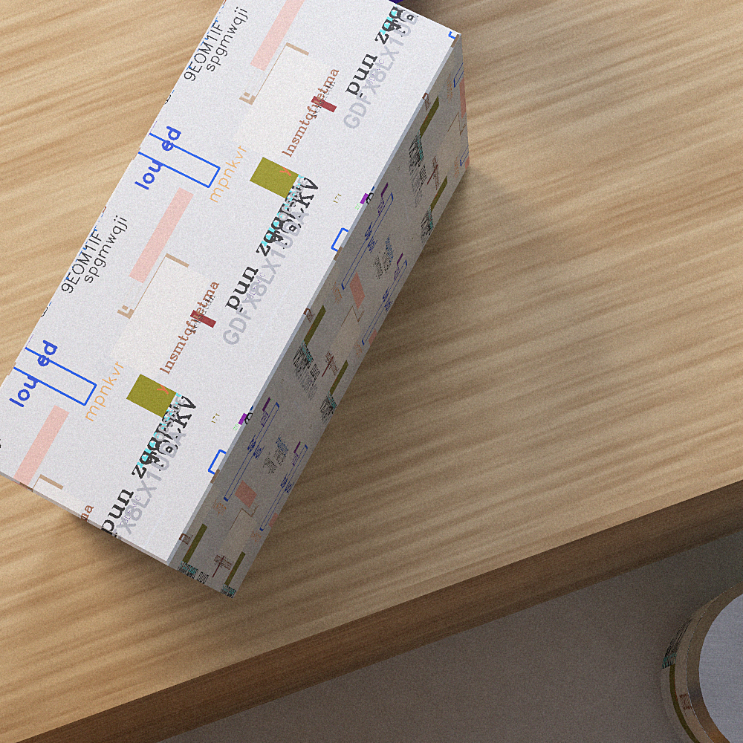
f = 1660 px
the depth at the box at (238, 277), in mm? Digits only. 423
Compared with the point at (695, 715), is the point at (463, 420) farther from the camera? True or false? False
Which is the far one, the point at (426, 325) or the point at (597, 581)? point at (597, 581)
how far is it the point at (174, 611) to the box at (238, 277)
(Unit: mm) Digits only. 131
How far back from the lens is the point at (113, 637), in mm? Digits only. 507
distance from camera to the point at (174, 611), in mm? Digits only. 507
